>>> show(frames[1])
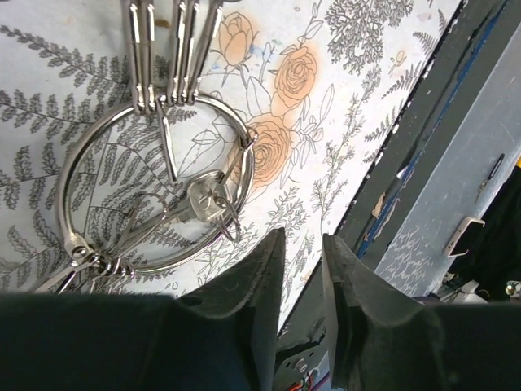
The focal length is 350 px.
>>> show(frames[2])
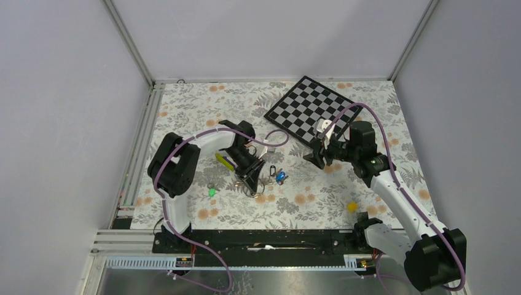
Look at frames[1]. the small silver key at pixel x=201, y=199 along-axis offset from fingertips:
2.3cm
